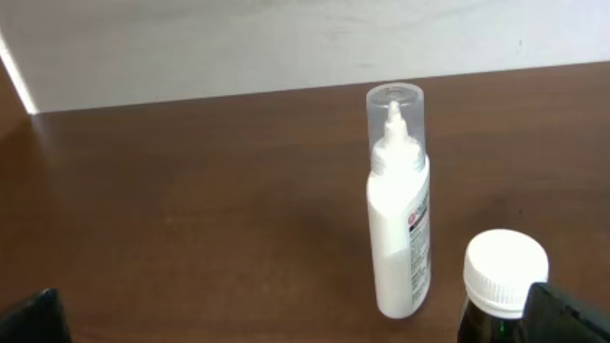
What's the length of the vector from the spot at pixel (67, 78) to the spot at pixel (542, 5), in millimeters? ~668 millimeters
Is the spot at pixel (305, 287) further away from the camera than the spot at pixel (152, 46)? no
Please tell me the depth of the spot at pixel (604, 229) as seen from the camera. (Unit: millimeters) Approximately 337 millimeters.
